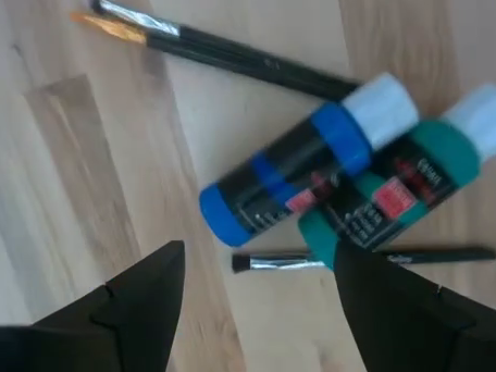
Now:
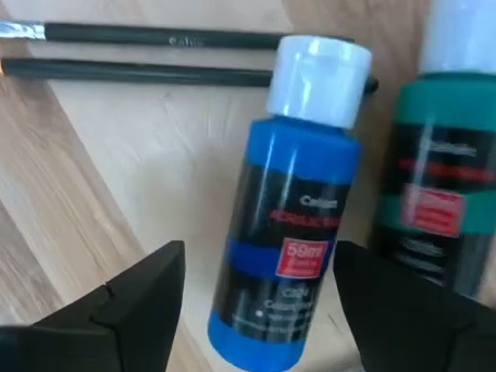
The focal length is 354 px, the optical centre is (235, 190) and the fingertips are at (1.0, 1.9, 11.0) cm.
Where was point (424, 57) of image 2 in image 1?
[445, 114]
